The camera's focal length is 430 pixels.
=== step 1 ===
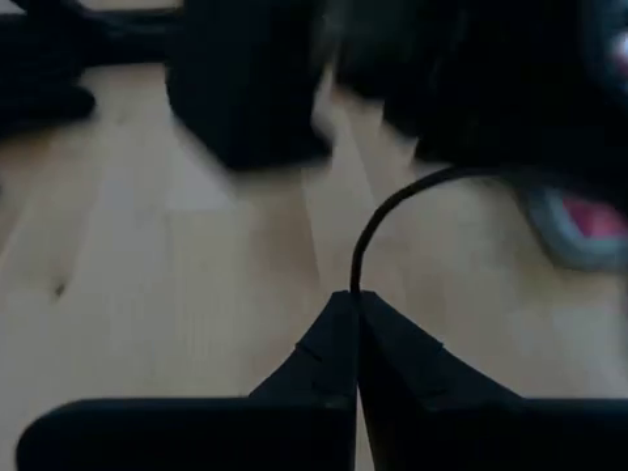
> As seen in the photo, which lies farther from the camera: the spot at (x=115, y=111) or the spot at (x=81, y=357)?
the spot at (x=115, y=111)
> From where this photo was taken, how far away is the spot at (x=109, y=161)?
approximately 11.3 inches
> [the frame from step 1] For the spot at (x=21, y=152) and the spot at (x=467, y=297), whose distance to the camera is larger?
the spot at (x=21, y=152)
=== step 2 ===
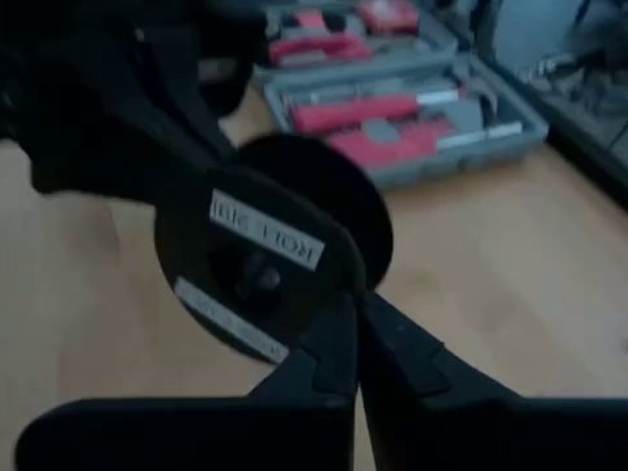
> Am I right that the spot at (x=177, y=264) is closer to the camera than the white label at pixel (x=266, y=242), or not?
nope
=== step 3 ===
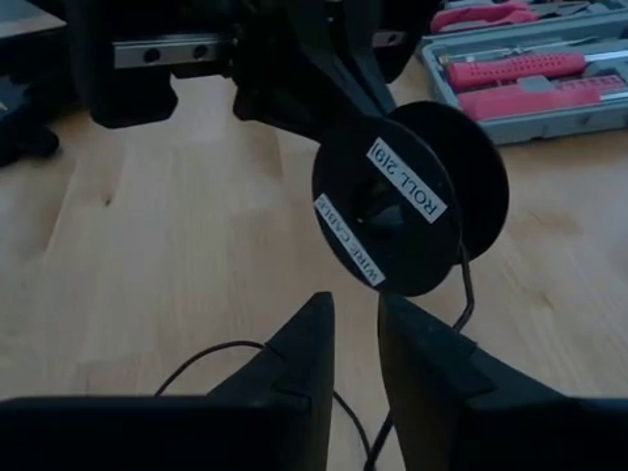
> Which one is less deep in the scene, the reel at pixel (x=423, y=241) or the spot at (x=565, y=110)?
the reel at pixel (x=423, y=241)
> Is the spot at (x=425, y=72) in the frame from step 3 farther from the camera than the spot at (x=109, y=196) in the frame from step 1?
yep
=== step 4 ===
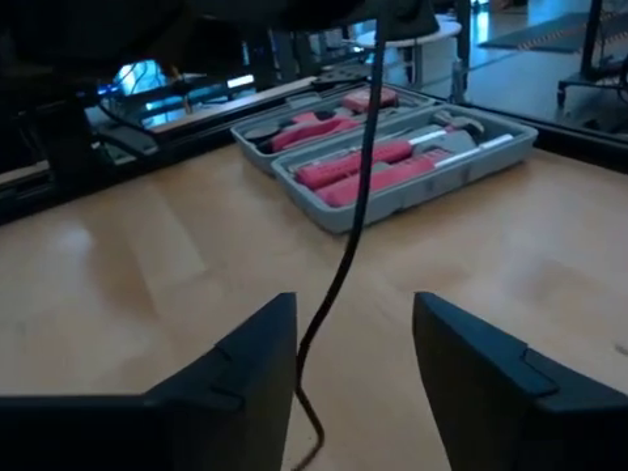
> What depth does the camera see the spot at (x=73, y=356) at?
approximately 9.9 inches
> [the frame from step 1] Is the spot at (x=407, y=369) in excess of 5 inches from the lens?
nope
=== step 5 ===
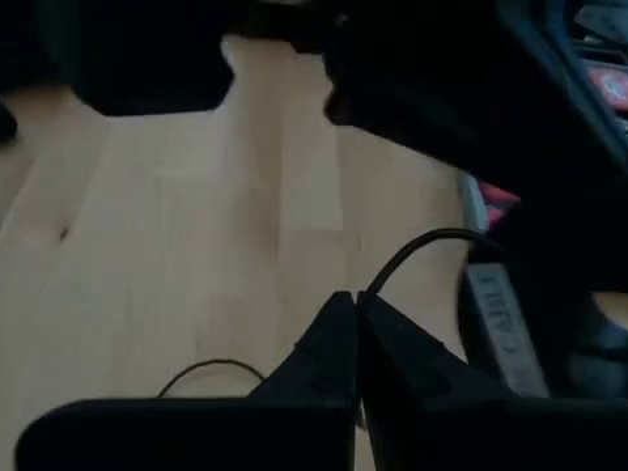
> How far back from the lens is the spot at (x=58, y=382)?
approximately 8.5 inches
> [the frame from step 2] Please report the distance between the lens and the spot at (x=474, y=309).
approximately 10.1 inches
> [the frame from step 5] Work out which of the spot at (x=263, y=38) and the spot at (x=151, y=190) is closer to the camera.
the spot at (x=151, y=190)
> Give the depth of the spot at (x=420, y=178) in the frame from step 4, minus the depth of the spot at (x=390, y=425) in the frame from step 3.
4.8 inches
